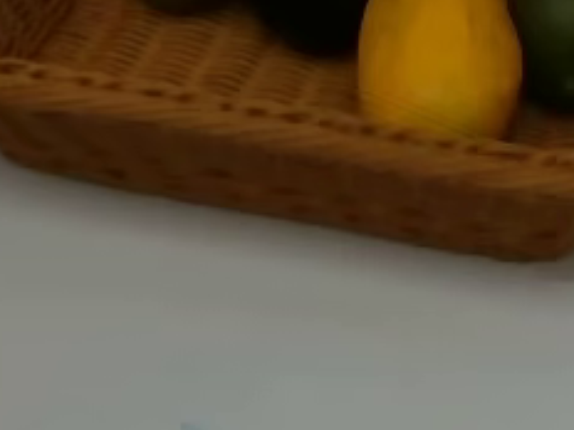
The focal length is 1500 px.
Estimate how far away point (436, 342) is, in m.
0.55
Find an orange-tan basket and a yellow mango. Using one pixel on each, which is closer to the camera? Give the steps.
Orange-tan basket: at (13, 13), depth: about 62.3 cm
Yellow mango: at (436, 43), depth: about 55.6 cm
Compare the depths: 55.6 < 62.3
Closer: yellow mango
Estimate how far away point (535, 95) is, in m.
0.61
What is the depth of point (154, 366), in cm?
53.4
